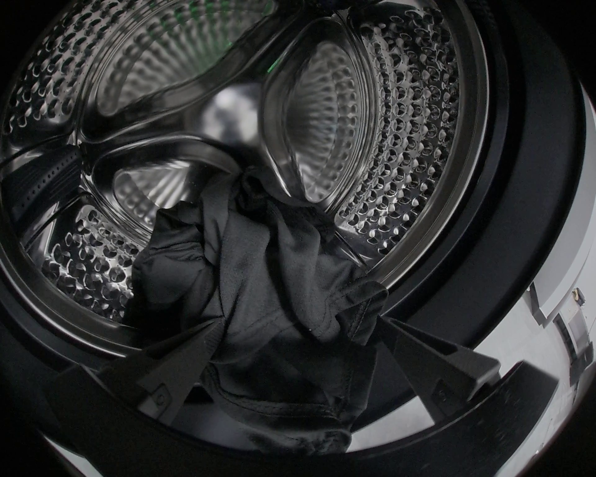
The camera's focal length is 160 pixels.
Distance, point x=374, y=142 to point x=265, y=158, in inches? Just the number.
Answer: 7.6
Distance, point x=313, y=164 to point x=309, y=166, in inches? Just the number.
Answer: 0.4
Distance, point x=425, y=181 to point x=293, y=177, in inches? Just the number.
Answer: 7.6
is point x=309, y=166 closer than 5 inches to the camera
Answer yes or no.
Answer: no
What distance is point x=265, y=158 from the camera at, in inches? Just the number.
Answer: 8.0
